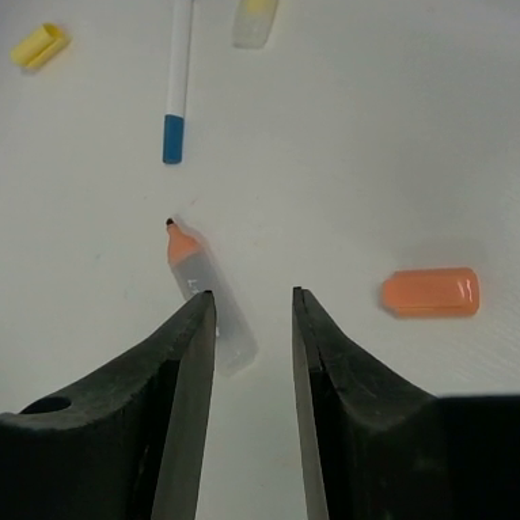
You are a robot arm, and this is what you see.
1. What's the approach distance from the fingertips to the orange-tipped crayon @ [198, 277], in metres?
0.104 m
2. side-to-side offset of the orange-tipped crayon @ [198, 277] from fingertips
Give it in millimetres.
Left: 37 mm
